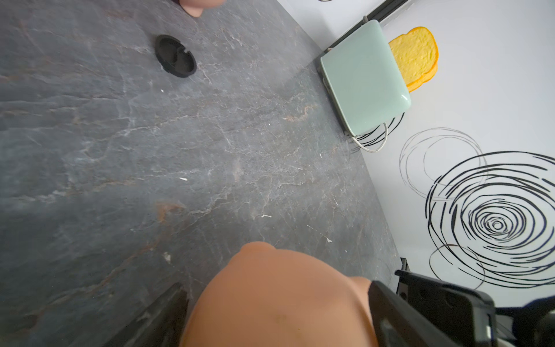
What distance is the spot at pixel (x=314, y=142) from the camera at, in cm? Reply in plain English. The distance between the lens and the spot at pixel (x=314, y=142) is 37.0 cm.
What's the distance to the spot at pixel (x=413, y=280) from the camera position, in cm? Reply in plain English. The distance between the lens and the spot at pixel (x=413, y=280) is 16.8 cm.
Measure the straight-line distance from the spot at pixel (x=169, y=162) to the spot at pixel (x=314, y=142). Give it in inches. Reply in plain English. The spot at pixel (x=169, y=162) and the spot at pixel (x=314, y=142) are 10.9 in apart.
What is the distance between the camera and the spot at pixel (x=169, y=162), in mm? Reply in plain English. The estimated depth of the spot at pixel (x=169, y=162) from the camera is 145 mm.
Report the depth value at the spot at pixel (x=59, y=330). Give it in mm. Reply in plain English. The spot at pixel (x=59, y=330) appears at a camera distance of 85 mm.
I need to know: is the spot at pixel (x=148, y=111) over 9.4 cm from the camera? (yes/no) yes
